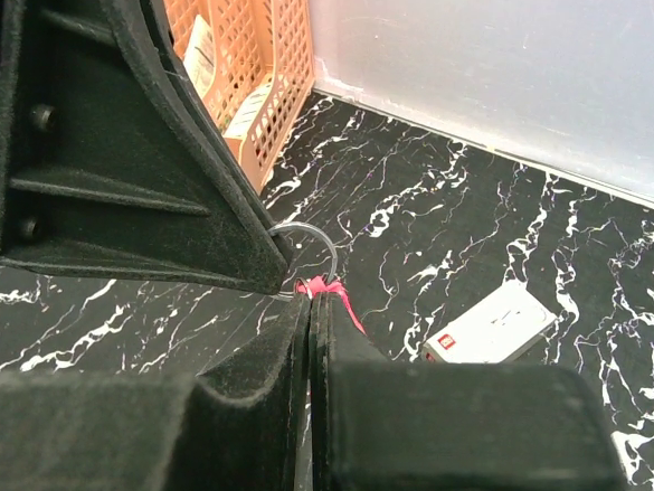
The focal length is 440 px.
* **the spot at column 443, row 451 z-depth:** 3.0 cm
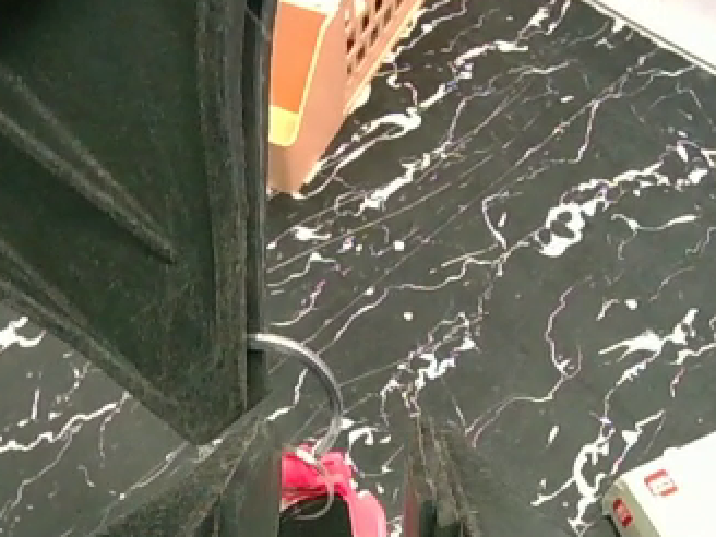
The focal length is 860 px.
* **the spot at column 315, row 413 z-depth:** 44.2 cm
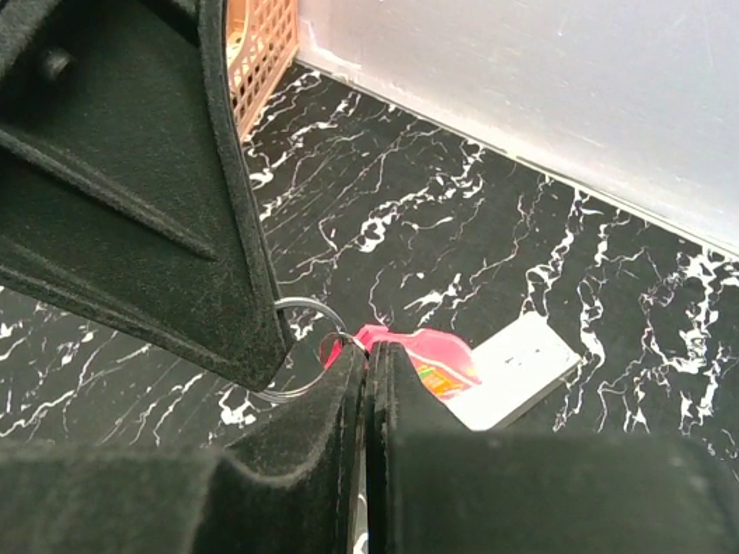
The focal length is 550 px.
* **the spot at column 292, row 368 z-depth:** 42.9 cm
